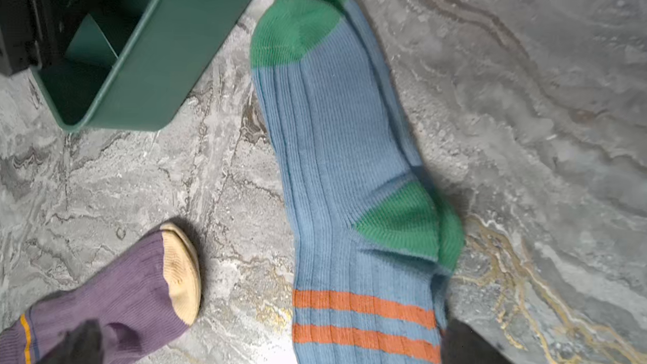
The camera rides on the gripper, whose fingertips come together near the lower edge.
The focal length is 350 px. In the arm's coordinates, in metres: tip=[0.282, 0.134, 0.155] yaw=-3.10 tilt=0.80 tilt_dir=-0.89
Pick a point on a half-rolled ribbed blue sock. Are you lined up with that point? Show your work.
Half-rolled ribbed blue sock: pixel (379, 237)
Going straight down, the gripper lands at: (385, 267)
Gap right in the picture: about -0.003 m
Gap up in the picture: about 0.016 m
Picture right, in the arm's axes = (cos(yaw), sin(yaw)) = (cos(-3.10), sin(-3.10)) = (-0.999, -0.042)
Picture up, in the arm's axes = (-sin(yaw), cos(yaw)) = (0.042, -0.999)
Move = gap right * picture right + gap up * picture up = -0.003 * (-0.999, -0.042) + 0.016 * (0.042, -0.999) = (0.004, -0.016) m
Target = tip + move = (0.282, 0.134) + (0.004, -0.016) = (0.286, 0.118) m
Length of the move = sqrt(0.004^2 + (-0.016)^2) = 0.016 m
Lined up (within 0.02 m)? 0.016 < 0.02, so yes
